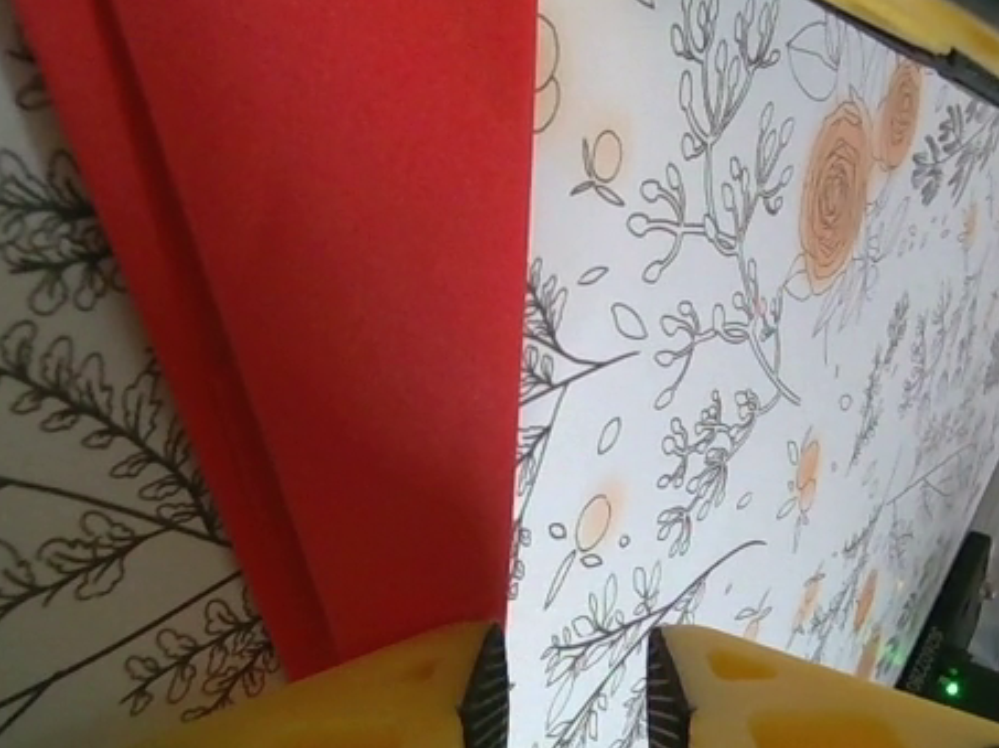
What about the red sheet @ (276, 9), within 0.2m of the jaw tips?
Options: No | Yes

Yes

